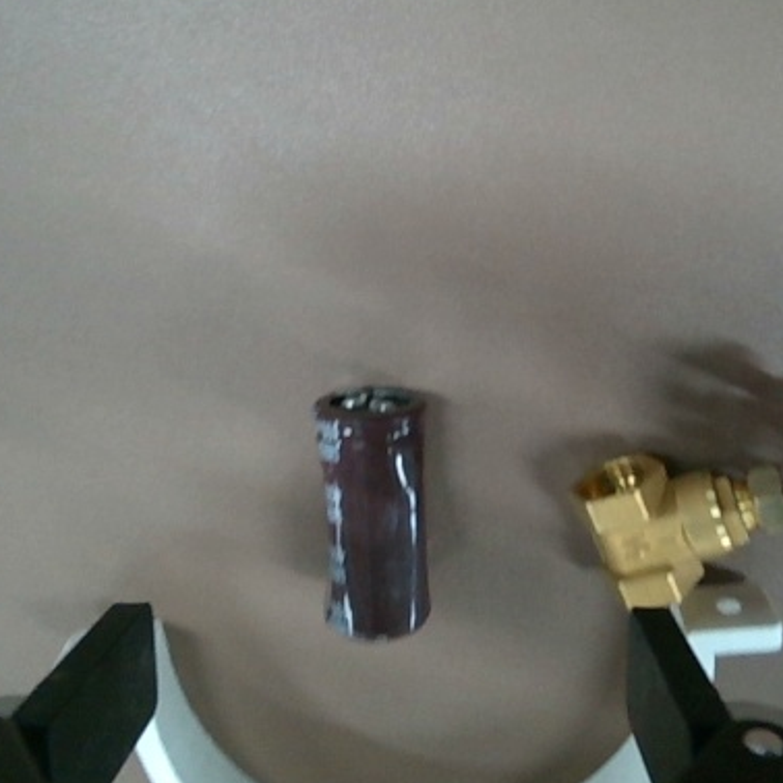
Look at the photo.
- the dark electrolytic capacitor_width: 26 mm
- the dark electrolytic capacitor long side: 66 mm
